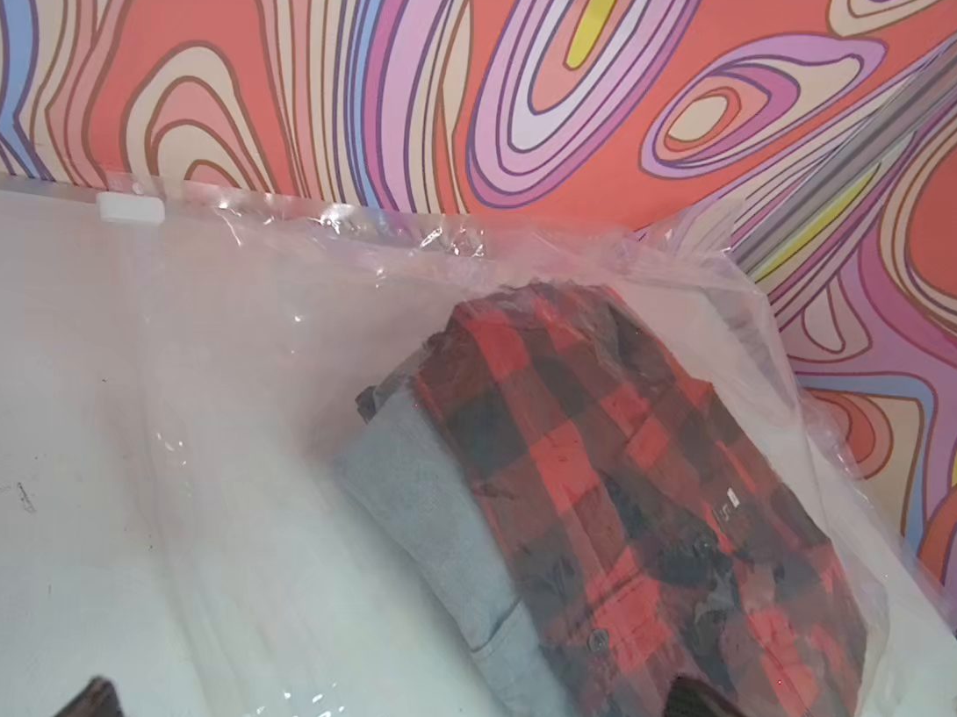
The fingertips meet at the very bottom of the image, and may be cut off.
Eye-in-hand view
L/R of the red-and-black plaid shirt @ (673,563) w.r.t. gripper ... Right
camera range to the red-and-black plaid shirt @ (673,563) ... 349 mm
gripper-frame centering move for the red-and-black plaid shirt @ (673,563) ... 166 mm to the right, 160 mm down
